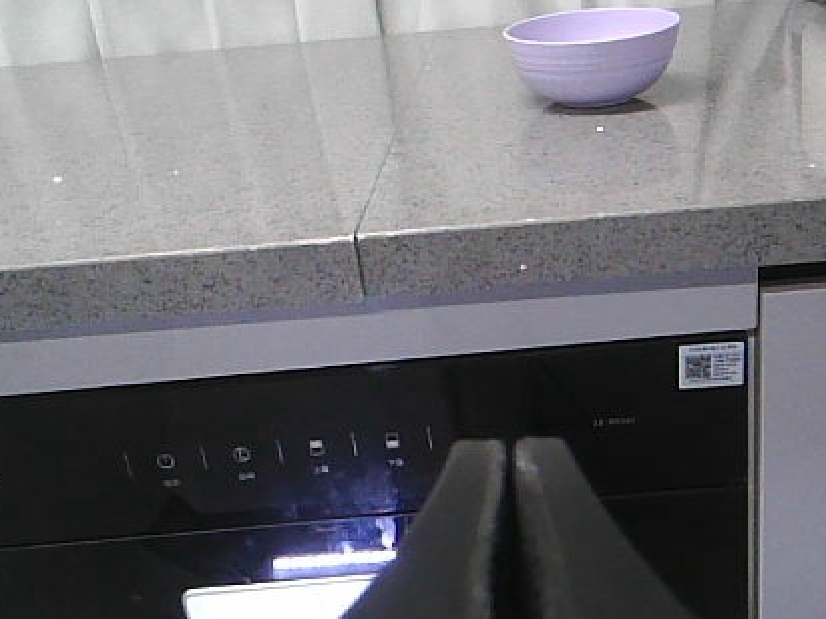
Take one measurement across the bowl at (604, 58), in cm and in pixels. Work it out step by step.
Real size ≈ 11.2 cm
Edge pixels: (514, 58), (669, 58)
Size in pixels = 669 − 514 = 155 px
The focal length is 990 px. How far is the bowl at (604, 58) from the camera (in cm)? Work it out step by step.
Distance = focal length × real size / size in pixels = 990 × 11.2 / 155 = 71.5 cm
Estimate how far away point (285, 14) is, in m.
1.136
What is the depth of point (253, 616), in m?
0.673
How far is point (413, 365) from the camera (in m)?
0.597
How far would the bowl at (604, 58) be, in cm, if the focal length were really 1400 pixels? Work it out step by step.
Distance = focal length × real size / size in pixels = 1400 × 11.2 / 155 = 101.2 cm
